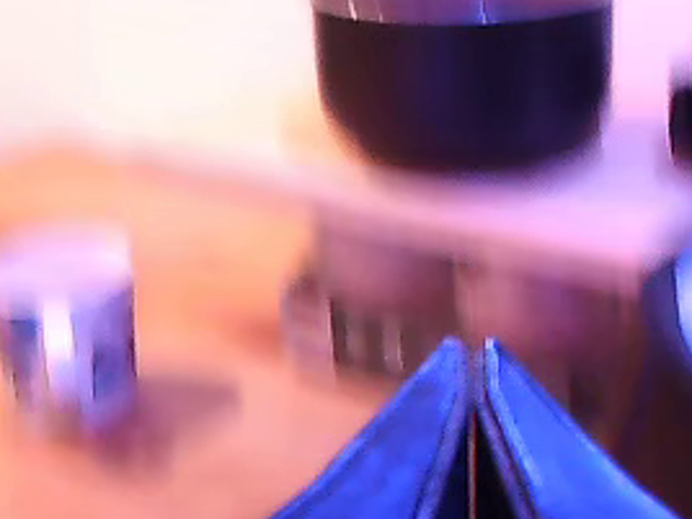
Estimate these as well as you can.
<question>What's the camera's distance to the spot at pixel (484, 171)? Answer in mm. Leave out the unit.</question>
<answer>593</answer>
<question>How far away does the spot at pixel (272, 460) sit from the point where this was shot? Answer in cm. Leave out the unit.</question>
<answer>66</answer>
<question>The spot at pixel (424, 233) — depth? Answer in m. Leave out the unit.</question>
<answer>0.60</answer>
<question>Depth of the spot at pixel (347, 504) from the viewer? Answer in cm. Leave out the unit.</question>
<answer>10</answer>
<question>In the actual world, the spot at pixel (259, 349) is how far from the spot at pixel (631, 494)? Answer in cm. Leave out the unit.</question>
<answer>68</answer>
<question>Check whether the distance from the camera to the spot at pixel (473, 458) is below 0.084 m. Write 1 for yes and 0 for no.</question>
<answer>0</answer>
